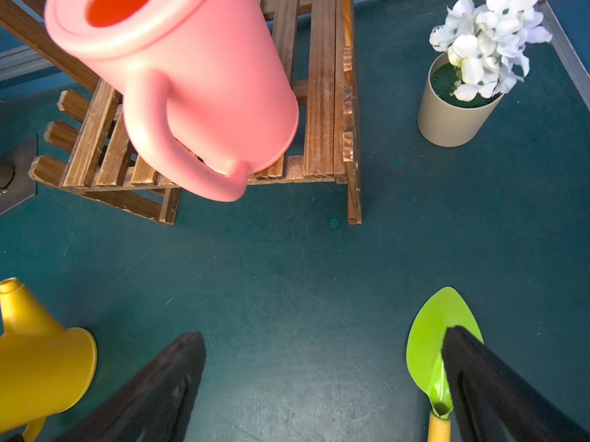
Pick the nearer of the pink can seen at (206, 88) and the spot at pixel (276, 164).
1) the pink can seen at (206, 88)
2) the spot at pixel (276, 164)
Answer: 1
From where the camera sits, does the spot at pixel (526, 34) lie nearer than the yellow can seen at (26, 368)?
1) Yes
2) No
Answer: 1
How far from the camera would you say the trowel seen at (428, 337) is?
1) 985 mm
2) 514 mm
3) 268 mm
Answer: 3
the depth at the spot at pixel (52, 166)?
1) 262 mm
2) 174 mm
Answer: 1
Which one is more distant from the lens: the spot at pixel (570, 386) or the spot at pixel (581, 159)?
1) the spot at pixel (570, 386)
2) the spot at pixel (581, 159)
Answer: 2
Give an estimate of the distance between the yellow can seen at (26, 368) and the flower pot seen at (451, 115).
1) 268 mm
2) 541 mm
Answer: 2
